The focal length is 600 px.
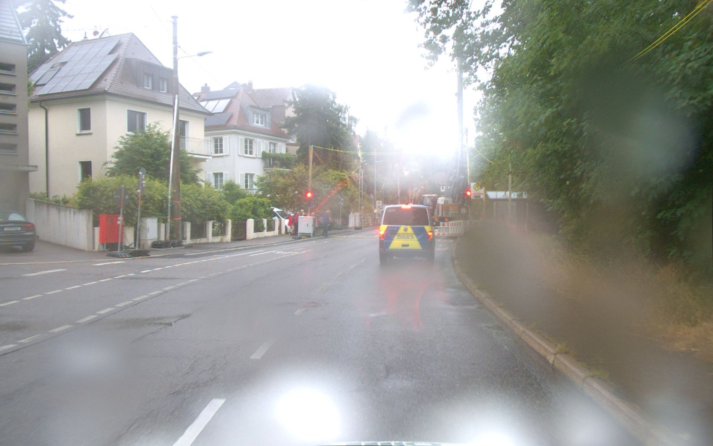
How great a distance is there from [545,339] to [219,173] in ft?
161

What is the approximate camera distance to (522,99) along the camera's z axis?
44.2ft

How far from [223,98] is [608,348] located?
179 ft

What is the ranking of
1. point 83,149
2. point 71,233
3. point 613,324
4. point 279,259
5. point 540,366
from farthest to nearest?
point 83,149, point 71,233, point 279,259, point 613,324, point 540,366

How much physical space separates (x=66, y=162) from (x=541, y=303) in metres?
33.8

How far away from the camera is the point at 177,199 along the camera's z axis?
84.8ft

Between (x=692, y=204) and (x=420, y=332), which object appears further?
(x=692, y=204)

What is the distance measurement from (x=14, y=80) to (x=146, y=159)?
7.12 metres

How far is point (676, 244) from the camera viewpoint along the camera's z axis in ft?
38.7

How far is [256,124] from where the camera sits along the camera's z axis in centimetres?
5665

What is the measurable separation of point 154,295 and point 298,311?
3219 mm

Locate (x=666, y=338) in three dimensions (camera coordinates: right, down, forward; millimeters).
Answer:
(3420, 1271, 6745)

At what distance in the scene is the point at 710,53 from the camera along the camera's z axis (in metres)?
7.60

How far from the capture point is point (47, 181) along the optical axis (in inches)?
1473

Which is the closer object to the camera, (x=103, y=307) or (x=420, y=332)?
(x=420, y=332)

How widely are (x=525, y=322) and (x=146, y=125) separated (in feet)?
113

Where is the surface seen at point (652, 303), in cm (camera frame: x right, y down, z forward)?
(405, 111, 837)

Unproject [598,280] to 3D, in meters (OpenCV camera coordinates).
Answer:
(3.91, 0.96, 9.95)

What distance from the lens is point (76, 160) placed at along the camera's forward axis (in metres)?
36.2

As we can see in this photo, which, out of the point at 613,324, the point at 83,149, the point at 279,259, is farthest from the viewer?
the point at 83,149

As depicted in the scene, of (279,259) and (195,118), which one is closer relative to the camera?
(279,259)

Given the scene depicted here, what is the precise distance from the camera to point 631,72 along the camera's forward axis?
7609 millimetres

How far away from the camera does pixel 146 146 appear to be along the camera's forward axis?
32048 mm
